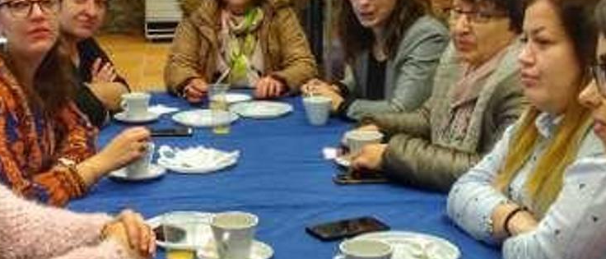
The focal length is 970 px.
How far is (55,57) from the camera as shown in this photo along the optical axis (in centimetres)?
266

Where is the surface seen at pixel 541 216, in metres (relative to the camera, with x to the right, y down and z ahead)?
(0.47, 0.17, 1.93)

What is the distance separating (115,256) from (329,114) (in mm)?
1603

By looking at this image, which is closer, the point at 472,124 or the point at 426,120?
the point at 472,124

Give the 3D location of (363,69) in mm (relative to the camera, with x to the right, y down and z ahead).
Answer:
(230, -229, 3689)

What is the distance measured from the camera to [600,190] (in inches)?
65.7

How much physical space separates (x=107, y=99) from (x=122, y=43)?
601 cm

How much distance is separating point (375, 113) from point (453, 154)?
31.6 inches

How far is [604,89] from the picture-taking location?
56.3 inches

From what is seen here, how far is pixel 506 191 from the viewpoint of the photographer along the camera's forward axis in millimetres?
2095

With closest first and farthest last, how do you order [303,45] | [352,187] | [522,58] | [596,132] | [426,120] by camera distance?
[596,132] < [522,58] < [352,187] < [426,120] < [303,45]

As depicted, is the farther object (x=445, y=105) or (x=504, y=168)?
(x=445, y=105)

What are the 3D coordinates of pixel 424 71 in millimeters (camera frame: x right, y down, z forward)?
(413, -196, 3304)

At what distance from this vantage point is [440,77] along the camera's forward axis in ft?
9.84

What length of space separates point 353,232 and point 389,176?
1.42 feet

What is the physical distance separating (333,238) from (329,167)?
627mm

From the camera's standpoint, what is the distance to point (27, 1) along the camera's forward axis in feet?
8.21

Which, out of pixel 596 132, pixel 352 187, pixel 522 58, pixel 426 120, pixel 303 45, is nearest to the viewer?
pixel 596 132

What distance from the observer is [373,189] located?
239 centimetres

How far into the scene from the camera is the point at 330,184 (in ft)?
7.99

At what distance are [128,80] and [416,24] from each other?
422 centimetres

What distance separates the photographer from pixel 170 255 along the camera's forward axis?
1905mm

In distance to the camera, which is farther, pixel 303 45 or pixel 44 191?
pixel 303 45
